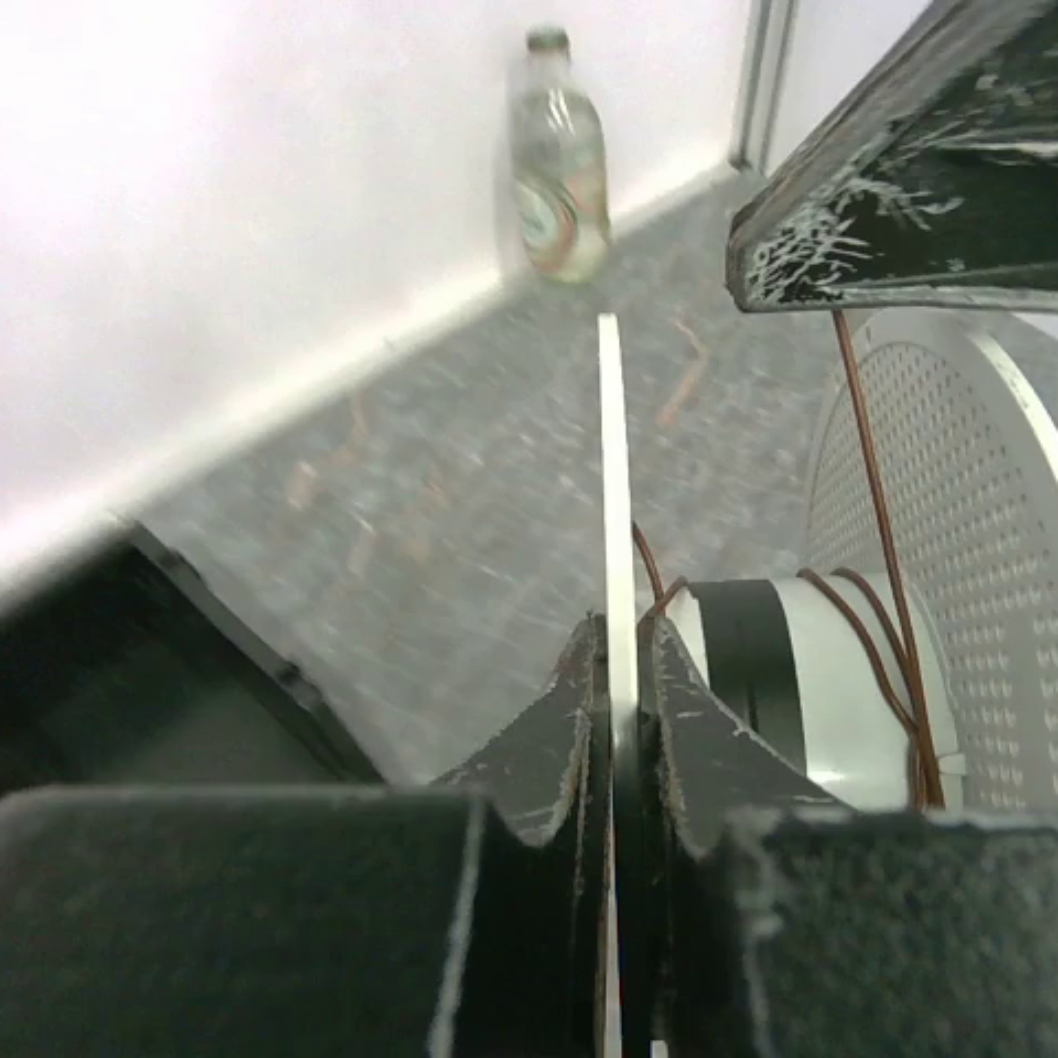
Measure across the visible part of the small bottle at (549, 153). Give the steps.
Actual size: about 6.4 cm
Endpoints: (512, 155), (605, 151)
Apparent size = sqrt((605 - 512)^2 + (155 - 151)^2) = 93 px
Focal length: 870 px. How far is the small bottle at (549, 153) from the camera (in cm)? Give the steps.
Depth = focal length * actual size / apparent size = 870 * 6.4 / 93 = 59.9 cm
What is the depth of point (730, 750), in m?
0.089
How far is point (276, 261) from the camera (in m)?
0.532
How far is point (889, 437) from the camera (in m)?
0.192
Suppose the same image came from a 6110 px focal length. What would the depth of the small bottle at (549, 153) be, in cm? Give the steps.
Depth = focal length * actual size / apparent size = 6110 * 6.4 / 93 = 420.5 cm
